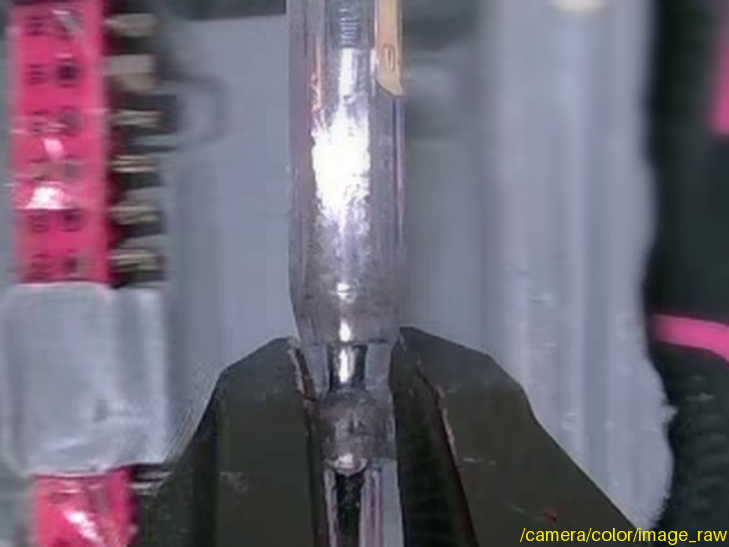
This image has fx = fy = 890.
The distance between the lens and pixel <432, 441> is 0.07 m.
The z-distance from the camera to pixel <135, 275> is 0.15 m.
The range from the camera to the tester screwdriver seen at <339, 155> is 0.10 m.
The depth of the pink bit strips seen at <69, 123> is 0.14 m.
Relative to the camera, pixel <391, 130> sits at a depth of 0.10 m.
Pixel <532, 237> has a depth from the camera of 0.13 m.
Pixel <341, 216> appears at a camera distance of 0.10 m.
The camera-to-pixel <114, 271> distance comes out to 0.14 m.
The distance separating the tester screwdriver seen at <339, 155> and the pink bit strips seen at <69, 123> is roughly 0.06 m.
